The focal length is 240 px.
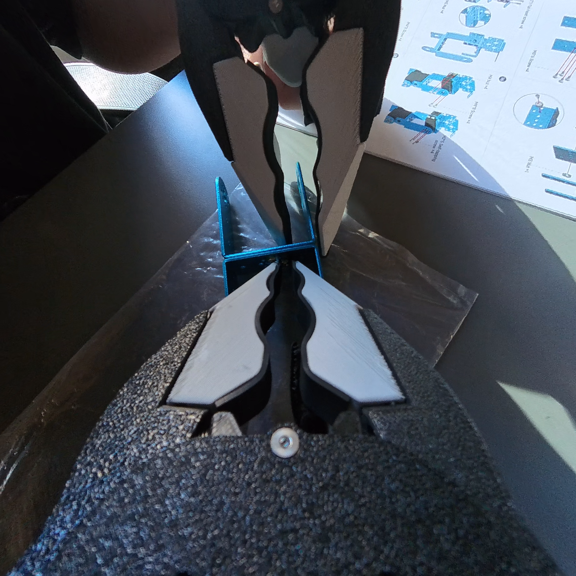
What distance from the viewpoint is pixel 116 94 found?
0.383 meters

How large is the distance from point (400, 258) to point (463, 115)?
130 millimetres

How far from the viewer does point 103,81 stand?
391mm

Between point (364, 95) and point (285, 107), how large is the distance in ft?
0.245

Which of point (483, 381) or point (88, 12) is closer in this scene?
point (483, 381)

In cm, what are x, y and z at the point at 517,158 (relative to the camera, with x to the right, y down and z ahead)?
(16.3, -9.2, 17.2)

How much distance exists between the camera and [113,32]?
22.5cm

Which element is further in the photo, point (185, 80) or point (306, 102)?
point (185, 80)

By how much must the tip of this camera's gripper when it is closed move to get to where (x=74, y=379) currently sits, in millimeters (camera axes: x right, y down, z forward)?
(-135, 73, 1)

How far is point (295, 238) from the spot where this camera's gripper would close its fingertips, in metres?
0.026

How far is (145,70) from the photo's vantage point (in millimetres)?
265

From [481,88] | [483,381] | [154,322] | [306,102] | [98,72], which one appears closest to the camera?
[306,102]

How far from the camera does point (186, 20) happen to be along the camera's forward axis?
104mm

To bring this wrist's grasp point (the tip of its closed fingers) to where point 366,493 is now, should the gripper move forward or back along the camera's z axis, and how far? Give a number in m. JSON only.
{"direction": "back", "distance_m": 0.108}

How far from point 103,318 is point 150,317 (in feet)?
0.106

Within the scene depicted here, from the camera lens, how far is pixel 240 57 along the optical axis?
110mm

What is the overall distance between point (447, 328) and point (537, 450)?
0.235ft

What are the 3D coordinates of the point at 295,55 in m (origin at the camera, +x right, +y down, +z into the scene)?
(0.004, -0.121, 0.126)

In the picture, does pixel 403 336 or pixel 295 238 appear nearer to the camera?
pixel 403 336

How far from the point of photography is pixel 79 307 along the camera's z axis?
0.167 metres

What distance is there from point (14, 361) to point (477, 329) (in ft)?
0.966

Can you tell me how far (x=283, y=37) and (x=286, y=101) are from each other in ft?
0.143

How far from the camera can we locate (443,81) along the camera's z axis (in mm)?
194

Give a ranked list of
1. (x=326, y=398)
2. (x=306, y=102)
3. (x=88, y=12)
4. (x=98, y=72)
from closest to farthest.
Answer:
(x=326, y=398) < (x=306, y=102) < (x=88, y=12) < (x=98, y=72)

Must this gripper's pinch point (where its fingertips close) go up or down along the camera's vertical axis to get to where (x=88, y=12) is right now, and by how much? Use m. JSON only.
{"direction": "up", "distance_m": 0.230}

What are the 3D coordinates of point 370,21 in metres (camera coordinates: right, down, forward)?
(0.033, -0.106, 0.096)

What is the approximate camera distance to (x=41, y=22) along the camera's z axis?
21.1cm
